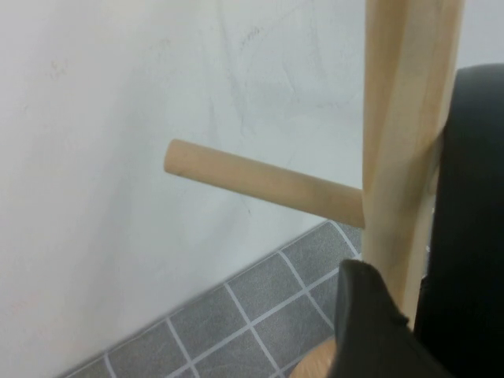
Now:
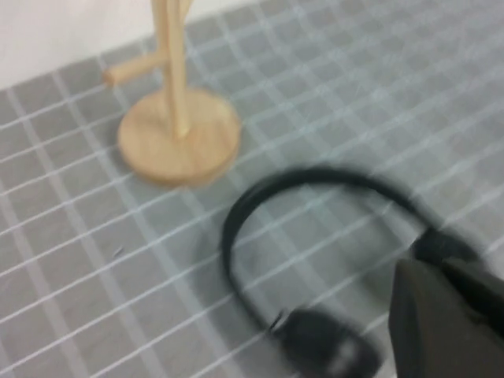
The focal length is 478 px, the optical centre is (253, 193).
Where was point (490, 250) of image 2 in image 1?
out of view
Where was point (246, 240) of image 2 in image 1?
out of view
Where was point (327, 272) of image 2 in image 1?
out of view
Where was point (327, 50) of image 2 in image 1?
out of view
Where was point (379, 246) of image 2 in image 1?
out of view
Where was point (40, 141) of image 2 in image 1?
out of view
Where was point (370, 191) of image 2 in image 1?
out of view
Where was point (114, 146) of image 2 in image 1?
out of view
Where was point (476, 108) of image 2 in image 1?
out of view
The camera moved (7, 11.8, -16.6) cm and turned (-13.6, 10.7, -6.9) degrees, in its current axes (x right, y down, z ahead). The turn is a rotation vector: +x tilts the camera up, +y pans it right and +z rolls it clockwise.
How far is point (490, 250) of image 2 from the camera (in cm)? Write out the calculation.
In image 1: out of view, so can't triangulate
Depth by eye: about 37.6 cm
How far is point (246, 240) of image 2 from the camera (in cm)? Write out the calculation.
In image 1: out of view, so can't triangulate
Depth by eye: about 38.5 cm
